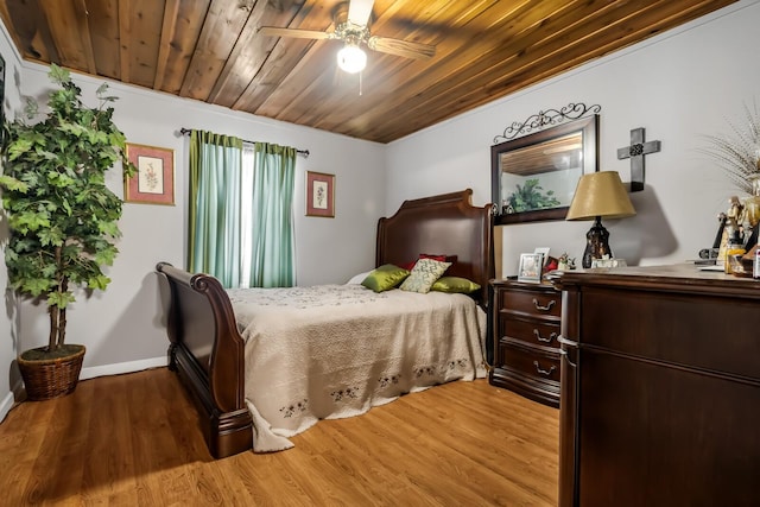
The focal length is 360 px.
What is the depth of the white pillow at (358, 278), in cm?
410.9
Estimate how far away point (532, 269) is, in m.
2.854
